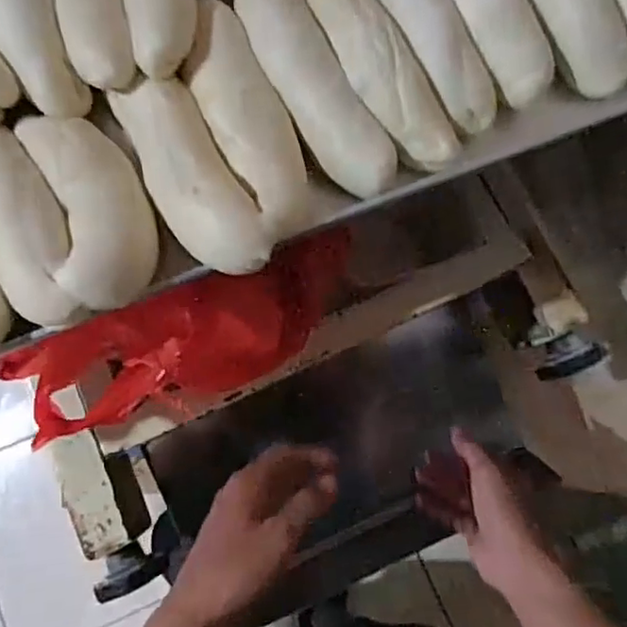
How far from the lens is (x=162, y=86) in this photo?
0.346 meters

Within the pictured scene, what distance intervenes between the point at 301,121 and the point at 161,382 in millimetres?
181

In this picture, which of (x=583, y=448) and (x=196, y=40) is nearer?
(x=196, y=40)

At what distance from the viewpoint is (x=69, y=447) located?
0.509 meters

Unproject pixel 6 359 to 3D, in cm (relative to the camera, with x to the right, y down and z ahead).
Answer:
(-23.6, 3.5, 44.9)

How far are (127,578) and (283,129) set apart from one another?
0.398 meters

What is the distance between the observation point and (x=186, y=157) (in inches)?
13.22

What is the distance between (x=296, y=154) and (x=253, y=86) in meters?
0.049

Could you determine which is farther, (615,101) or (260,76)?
(615,101)

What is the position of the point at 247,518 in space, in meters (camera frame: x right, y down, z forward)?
(-0.044, 0.133, 0.403)

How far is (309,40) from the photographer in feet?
1.186

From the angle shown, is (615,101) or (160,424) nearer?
(615,101)

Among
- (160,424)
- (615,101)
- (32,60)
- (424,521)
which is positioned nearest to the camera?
(32,60)

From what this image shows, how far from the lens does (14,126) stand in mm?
348

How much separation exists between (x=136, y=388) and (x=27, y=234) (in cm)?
11.4

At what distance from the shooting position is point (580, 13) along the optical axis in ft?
1.249

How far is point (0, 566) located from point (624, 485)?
3.713ft

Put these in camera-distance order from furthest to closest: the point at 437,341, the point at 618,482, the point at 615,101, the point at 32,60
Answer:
the point at 618,482 > the point at 437,341 > the point at 615,101 > the point at 32,60

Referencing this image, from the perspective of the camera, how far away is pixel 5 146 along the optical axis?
0.335m

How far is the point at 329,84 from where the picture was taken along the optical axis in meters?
0.357

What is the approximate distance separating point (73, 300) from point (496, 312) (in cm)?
48.5

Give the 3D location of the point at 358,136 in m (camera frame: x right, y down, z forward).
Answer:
(0.025, -0.104, 0.349)

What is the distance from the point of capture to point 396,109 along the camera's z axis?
0.353m
